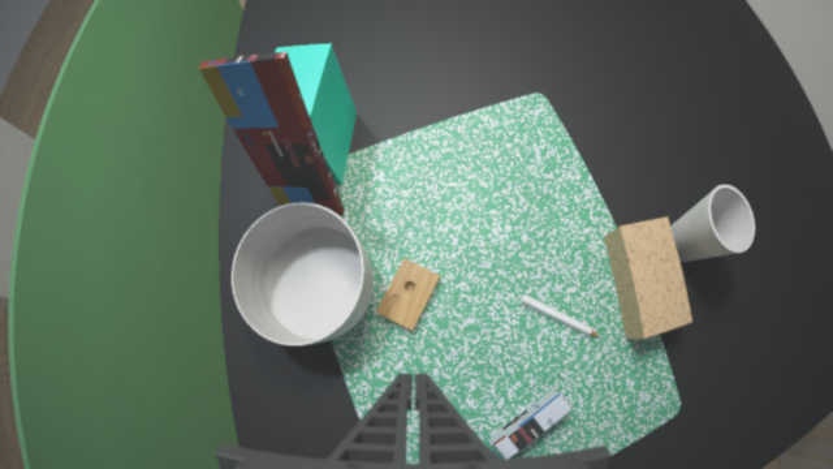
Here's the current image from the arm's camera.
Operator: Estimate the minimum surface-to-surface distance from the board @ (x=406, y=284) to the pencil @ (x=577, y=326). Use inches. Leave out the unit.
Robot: 3.5
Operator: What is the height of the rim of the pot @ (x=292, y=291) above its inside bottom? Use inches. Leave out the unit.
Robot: 2.6
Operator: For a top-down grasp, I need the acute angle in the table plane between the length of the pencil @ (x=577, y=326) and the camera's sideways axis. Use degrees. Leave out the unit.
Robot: 28
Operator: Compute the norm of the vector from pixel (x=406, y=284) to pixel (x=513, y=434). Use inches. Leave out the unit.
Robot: 7.4
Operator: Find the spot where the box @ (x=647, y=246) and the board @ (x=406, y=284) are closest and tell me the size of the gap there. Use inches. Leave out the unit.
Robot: 7.6
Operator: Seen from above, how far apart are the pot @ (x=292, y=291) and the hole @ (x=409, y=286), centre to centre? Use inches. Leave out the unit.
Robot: 4.1
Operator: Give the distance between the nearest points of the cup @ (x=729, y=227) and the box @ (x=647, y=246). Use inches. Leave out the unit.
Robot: 0.7
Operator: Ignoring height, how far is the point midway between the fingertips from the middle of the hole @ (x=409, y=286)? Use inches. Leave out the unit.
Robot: 2.8
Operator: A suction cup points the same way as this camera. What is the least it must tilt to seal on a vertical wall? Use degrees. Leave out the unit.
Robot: 74
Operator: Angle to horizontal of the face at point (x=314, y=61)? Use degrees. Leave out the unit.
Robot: 0
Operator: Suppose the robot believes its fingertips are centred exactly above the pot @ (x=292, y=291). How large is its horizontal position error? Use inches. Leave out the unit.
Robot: 5.6
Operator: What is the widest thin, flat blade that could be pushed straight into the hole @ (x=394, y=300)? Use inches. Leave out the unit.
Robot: 0.5
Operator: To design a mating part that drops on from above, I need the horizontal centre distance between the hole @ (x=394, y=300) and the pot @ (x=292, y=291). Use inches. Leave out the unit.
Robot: 3.5
